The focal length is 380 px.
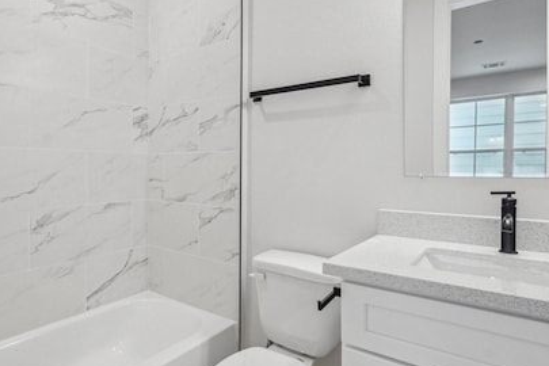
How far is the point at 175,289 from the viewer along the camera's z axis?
2.22 metres

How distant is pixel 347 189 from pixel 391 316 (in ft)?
2.40

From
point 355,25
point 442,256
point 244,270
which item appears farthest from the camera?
point 244,270

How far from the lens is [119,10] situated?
2171 millimetres

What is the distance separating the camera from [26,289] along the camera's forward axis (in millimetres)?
1718

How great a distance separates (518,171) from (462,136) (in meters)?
0.21

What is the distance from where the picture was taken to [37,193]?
1765 millimetres

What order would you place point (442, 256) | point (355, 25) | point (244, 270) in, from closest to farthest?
point (442, 256)
point (355, 25)
point (244, 270)

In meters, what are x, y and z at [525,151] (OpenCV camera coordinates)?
(0.81, -0.10, 1.36)

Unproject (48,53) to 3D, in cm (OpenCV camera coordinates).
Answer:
(-113, -64, 180)

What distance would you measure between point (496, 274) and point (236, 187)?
3.87 ft

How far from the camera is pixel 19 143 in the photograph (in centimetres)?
170

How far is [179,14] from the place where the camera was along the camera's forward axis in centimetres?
221

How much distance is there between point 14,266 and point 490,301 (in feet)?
6.18

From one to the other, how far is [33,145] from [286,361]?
153cm

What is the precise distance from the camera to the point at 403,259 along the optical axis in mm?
1214

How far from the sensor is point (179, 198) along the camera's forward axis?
220cm

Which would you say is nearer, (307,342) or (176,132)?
(307,342)

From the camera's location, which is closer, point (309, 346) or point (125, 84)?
point (309, 346)

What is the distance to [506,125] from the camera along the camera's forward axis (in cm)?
138

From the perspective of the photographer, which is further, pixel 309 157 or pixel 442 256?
pixel 309 157

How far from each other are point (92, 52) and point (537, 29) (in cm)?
196

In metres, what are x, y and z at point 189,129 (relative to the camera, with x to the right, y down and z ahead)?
(-0.50, -0.30, 2.16)
